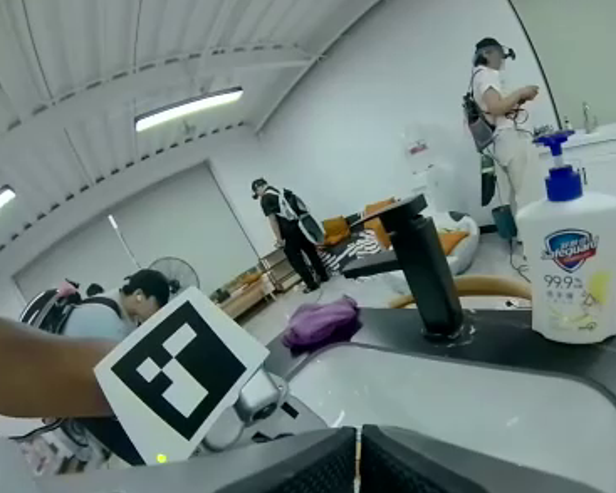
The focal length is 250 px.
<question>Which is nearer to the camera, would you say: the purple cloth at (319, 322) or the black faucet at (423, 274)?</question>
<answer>That would be the black faucet.</answer>
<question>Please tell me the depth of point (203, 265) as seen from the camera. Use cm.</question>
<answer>It's roughly 419.7 cm from the lens.</answer>
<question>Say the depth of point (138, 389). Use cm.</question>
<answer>Approximately 10.1 cm.</answer>
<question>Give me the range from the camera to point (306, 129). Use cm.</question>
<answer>380.0 cm.</answer>
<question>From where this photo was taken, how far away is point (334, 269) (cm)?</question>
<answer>About 357.5 cm.</answer>
